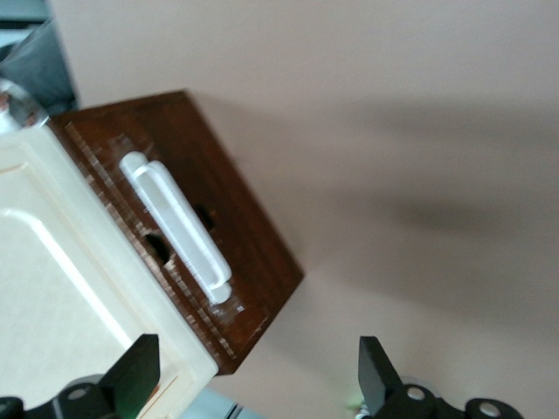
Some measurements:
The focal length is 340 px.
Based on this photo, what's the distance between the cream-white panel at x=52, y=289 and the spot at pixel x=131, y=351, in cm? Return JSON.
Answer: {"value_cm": 24}
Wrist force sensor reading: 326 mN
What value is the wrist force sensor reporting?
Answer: The wrist force sensor is reporting 326 mN.
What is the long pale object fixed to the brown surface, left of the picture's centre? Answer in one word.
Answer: Handle
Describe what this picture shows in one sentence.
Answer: A tilted close-up shows a dark brown wooden surface with a white bar attached, next to a cream-white panel and a plain pale surface, with black gripper fingers at the bottom.
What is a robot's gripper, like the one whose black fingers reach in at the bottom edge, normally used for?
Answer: It is used to grasp and hold objects.
